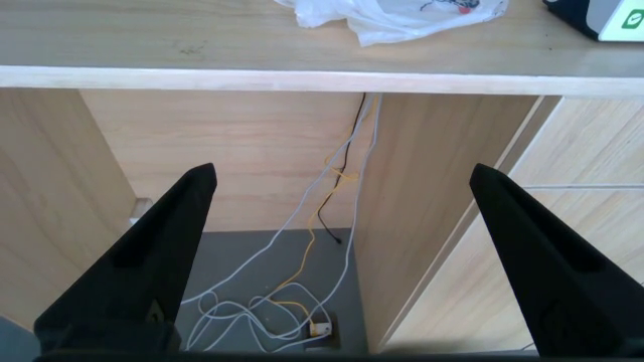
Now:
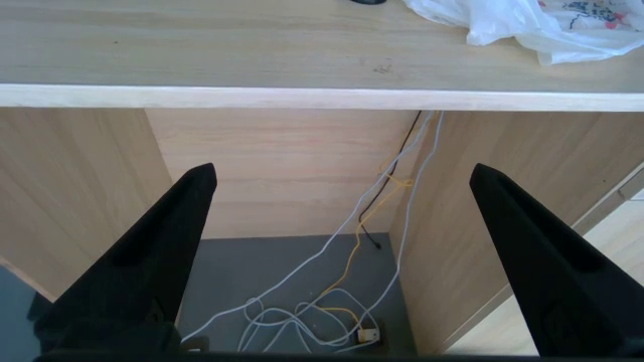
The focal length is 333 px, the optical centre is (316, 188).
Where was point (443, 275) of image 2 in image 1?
[384, 268]
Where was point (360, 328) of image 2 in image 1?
[311, 322]
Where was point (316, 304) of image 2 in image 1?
[270, 298]
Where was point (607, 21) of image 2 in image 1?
[463, 6]
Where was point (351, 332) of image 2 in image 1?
[301, 325]
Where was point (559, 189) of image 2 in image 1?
[455, 178]
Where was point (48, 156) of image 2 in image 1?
out of view
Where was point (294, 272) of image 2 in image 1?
[251, 265]
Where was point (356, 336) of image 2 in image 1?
[308, 330]
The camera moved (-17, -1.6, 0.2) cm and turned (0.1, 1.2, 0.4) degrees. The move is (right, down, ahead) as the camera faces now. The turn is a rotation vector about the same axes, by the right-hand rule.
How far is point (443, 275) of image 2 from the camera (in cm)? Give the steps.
Same point in image 1: (384, 268)
Lens distortion: small
Corrected for the turn = (384, 268) rotated by (-0.1, -1.2, -0.4) degrees = (377, 268)
Shift in x = 377 - 443 = -66 px
Pixels from centre = 377 - 316 = 61 px
Depth = (focal length * move right - pixels from centre * move ahead) / shift = (333 * (-17) - 61 * 0.2) / (-66) = (-5661 - 12.2) / (-66) = -5673.2 / (-66) = 86.0 cm
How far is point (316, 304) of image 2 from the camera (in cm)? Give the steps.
Same point in image 1: (270, 298)
Lens distortion: small
Corrected for the turn = (270, 298) rotated by (-0.1, -1.2, -0.4) degrees = (264, 299)
Shift in x = 264 - 316 = -52 px
Pixels from centre = 264 - 316 = -52 px
Depth = (focal length * move right - pixels from centre * move ahead) / shift = (333 * (-17) - (-52) * 0.2) / (-52) = (-5661 - (-10.4)) / (-52) = -5650.6 / (-52) = 108.7 cm
